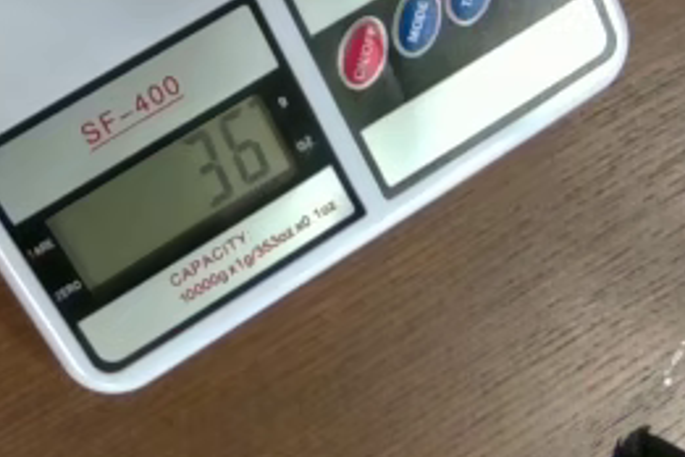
* **the display at pixel (200,179) width (real):** 0.7 in
* **the display at pixel (200,179) real-world length:** 2.0 in
* **depth to the display at pixel (200,179):** 7.1 in
